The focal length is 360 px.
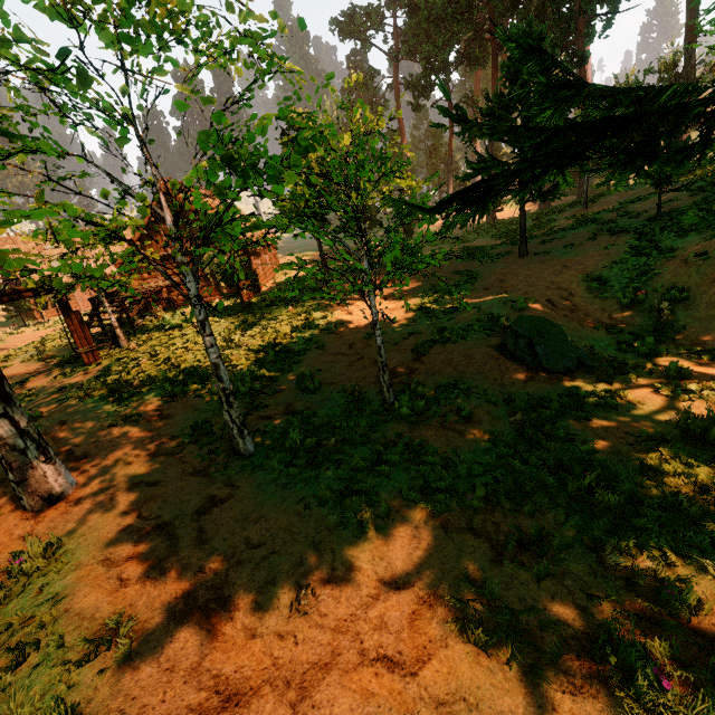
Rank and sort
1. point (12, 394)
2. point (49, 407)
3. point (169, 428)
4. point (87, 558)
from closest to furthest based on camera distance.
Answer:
point (87, 558)
point (12, 394)
point (169, 428)
point (49, 407)

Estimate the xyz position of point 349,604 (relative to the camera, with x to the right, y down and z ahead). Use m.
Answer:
(-0.10, 2.86, 4.12)

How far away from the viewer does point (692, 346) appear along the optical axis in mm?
8891

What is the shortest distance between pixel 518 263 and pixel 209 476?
1494 cm

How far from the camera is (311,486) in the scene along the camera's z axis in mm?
5977

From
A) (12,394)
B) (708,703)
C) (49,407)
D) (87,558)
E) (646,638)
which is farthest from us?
(49,407)

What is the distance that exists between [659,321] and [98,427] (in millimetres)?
15636

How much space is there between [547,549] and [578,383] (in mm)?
4690

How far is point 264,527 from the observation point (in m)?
5.31

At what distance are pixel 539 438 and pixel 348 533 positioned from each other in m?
3.71

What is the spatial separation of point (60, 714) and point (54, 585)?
216cm

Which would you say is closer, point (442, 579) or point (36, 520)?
point (442, 579)

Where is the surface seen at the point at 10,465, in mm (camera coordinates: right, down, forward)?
(-6034, 1875, 6219)

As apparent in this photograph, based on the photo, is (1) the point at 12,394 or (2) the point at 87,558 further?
(1) the point at 12,394

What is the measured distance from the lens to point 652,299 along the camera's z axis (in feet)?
35.3

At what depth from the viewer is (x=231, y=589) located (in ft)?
14.8

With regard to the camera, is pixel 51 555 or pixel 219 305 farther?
pixel 51 555

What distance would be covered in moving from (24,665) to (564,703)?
545 cm

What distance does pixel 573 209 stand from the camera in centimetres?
2342

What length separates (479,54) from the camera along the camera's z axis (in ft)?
106

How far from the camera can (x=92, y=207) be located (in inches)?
3142

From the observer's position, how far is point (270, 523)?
5.37 meters

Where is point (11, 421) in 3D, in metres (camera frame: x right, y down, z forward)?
(-5.92, 1.10, 6.12)
